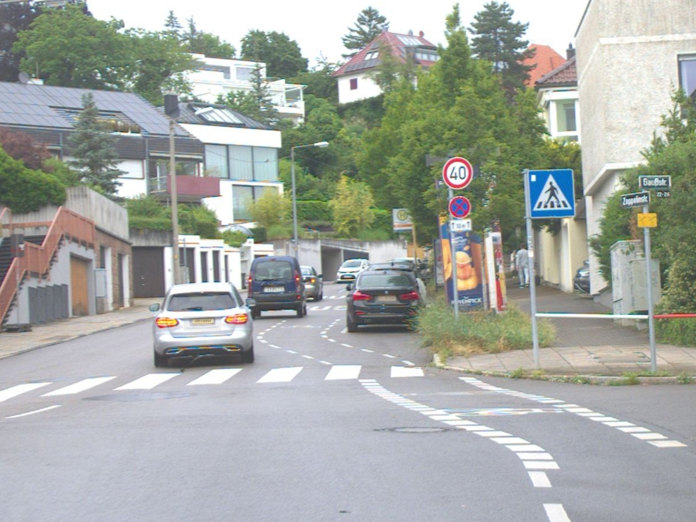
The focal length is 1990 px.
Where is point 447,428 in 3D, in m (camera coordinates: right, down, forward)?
(0.93, 1.55, 18.54)

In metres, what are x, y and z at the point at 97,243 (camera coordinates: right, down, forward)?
(-8.37, -0.57, 66.30)

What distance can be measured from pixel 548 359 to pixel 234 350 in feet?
18.1

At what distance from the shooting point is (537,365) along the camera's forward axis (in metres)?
30.7

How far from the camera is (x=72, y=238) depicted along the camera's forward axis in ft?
203

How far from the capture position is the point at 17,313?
53405 mm

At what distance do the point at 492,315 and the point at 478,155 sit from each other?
10.6ft

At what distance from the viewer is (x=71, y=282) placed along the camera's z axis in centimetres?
6115

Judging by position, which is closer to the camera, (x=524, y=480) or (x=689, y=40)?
(x=524, y=480)

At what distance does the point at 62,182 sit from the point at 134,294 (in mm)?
6457

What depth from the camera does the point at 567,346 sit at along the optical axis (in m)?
35.2

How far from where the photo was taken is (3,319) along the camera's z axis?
167 ft

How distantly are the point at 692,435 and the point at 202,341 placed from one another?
17.6 metres

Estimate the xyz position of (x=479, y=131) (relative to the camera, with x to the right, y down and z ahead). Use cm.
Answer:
(268, -262, 4059)

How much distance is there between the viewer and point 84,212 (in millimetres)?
64120

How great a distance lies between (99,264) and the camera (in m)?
68.1

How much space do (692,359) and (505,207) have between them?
861 cm

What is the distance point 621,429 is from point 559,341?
17284 mm

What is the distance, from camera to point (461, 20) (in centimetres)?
5547
